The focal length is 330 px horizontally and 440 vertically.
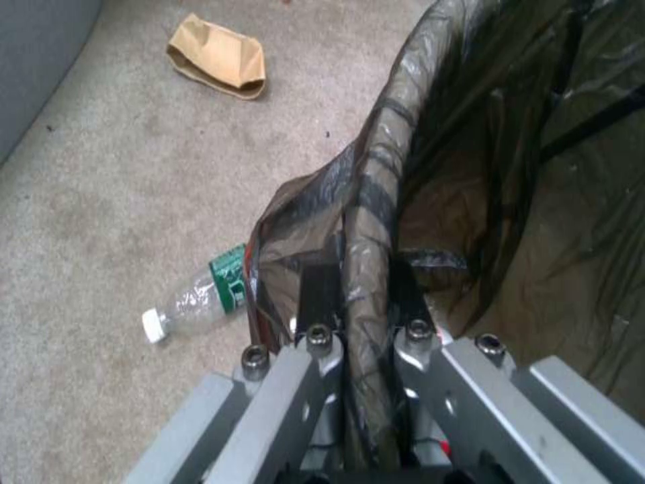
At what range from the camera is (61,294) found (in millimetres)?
457

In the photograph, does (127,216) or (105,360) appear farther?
(127,216)

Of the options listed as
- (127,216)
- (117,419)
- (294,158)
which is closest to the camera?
(117,419)

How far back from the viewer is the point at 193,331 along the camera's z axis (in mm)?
447

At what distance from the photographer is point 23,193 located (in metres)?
0.505

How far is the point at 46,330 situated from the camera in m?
0.435

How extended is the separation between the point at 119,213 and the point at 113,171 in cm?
6.9

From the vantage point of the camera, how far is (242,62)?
656 millimetres

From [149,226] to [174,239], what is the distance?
0.043m

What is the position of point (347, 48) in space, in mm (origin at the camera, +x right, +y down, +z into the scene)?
(54, -354, 797)

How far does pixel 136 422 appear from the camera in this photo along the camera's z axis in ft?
1.309

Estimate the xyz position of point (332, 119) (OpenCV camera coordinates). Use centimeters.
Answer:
(1.7, -18.9, 67.1)

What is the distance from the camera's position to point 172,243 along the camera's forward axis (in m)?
0.515

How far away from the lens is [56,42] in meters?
0.586

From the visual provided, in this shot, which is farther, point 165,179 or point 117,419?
point 165,179

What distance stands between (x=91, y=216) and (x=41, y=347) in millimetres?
160

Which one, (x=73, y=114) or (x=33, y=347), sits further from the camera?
(x=73, y=114)

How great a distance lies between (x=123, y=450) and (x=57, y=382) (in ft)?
0.379

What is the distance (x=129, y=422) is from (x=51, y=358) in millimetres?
127

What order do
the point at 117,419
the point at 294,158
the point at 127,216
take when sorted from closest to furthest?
the point at 117,419
the point at 127,216
the point at 294,158

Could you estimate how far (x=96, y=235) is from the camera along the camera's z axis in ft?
1.646

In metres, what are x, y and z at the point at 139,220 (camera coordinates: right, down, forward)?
(-0.292, -0.029, 0.523)

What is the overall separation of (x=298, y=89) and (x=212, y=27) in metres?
0.191
